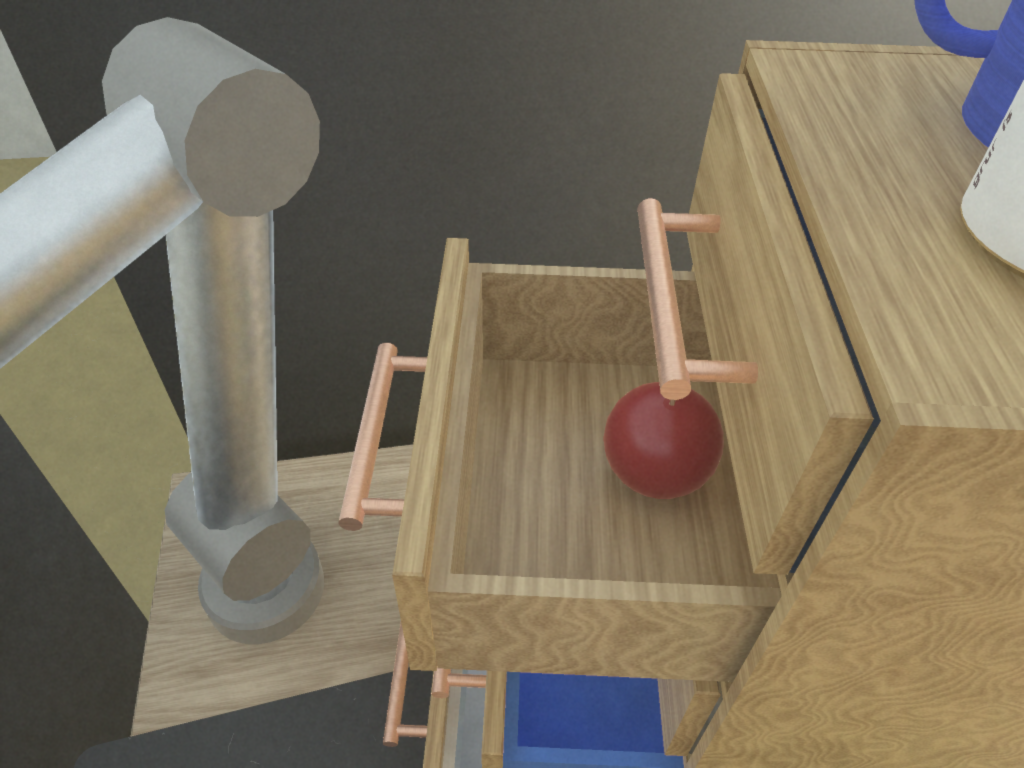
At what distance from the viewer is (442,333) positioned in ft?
1.22

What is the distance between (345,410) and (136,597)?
0.87 metres

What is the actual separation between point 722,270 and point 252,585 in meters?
0.45

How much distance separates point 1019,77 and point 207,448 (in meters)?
0.49

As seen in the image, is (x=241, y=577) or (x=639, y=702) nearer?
(x=639, y=702)

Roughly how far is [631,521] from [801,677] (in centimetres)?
11.7

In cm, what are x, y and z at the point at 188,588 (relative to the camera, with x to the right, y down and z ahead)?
(-29.6, 18.7, 70.2)

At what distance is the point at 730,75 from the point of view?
1.152ft

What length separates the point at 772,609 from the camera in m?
0.30

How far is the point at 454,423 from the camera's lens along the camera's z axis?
0.35m

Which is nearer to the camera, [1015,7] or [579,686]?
[1015,7]

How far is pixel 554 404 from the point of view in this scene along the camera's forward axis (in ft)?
1.50

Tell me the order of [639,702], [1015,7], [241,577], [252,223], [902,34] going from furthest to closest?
[902,34] > [241,577] > [639,702] > [252,223] > [1015,7]

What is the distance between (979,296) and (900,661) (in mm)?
147

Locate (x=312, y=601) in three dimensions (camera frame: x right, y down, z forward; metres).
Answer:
(-0.175, 0.191, 0.675)

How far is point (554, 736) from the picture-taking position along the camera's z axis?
1.687 feet

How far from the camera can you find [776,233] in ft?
0.88

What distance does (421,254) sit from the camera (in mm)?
762

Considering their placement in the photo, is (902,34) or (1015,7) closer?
(1015,7)

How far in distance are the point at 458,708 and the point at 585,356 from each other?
27.6cm

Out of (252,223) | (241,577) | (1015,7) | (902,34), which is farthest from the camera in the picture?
(902,34)

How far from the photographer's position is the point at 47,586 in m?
0.76

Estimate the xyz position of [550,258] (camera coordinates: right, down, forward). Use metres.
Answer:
(0.040, -0.130, 0.794)
